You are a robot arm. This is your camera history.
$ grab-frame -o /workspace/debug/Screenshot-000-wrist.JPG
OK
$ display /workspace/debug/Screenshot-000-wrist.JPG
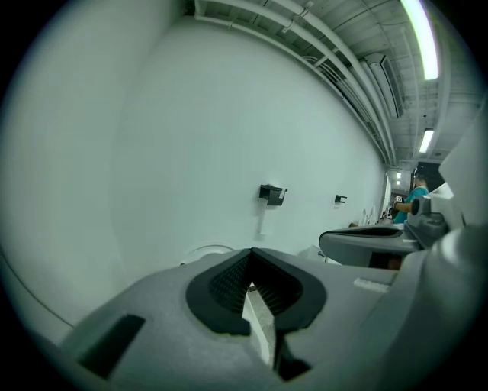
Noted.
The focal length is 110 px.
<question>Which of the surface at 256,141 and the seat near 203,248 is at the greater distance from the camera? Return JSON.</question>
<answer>{"estimate": "surface at 256,141"}</answer>
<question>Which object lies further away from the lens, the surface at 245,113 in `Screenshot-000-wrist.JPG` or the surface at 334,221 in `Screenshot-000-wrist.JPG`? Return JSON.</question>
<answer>{"estimate": "surface at 334,221 in `Screenshot-000-wrist.JPG`"}</answer>
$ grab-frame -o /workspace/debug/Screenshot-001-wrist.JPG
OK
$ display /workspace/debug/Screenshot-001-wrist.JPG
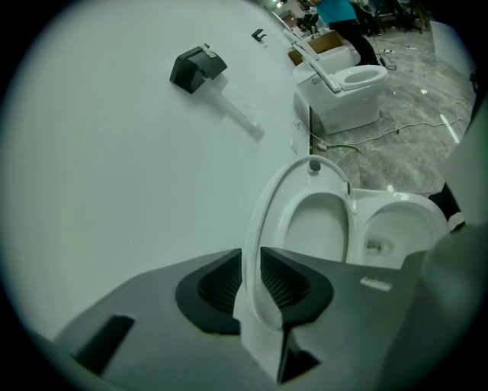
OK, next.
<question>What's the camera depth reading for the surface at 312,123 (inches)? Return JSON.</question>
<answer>{"estimate_in": 42.9}</answer>
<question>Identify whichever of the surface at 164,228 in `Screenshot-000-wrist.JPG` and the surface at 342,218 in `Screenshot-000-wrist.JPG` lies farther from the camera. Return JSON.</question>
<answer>{"estimate": "surface at 342,218 in `Screenshot-000-wrist.JPG`"}</answer>
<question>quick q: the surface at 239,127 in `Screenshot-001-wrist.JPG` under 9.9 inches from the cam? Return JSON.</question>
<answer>{"estimate": false}</answer>
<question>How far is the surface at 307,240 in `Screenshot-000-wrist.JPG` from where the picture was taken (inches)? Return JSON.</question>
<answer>{"estimate_in": 46.5}</answer>
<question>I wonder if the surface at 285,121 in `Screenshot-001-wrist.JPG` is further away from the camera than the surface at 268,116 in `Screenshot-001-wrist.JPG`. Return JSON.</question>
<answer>{"estimate": true}</answer>
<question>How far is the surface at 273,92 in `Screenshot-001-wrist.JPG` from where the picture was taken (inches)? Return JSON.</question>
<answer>{"estimate_in": 24.6}</answer>
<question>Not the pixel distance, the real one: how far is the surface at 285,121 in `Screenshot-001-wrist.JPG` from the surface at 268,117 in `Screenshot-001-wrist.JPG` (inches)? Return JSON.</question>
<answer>{"estimate_in": 8.1}</answer>
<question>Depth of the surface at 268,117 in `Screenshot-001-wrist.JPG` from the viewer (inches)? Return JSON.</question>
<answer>{"estimate_in": 22.7}</answer>
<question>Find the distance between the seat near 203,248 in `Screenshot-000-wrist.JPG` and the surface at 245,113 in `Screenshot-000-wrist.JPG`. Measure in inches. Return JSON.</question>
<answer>{"estimate_in": 35.0}</answer>
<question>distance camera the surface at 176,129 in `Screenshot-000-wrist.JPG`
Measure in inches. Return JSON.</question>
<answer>{"estimate_in": 23.4}</answer>
